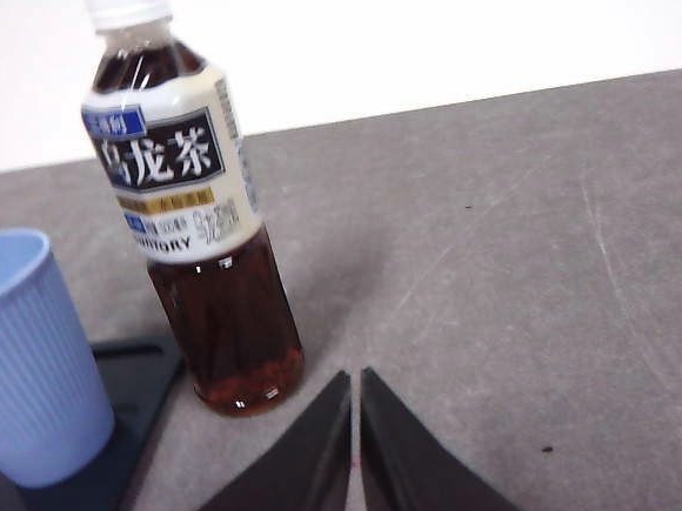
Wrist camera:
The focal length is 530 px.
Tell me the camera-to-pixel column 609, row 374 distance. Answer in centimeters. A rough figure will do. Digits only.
27
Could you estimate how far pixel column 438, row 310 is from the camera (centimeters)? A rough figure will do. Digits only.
34
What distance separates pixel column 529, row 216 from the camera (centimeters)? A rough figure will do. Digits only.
41
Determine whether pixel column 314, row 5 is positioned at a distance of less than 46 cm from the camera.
No.
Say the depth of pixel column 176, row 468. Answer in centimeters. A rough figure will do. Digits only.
27
